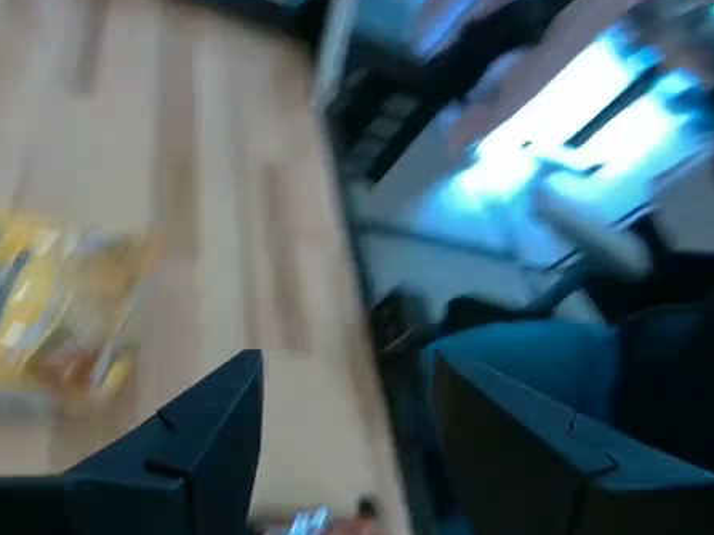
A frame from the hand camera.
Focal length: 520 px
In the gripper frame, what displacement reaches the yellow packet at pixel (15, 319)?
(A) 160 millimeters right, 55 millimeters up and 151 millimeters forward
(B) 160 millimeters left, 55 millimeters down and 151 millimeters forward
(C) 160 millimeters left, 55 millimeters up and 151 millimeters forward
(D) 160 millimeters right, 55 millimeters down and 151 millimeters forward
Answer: (B)
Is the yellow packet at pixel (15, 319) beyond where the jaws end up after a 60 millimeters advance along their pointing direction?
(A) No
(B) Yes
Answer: (B)
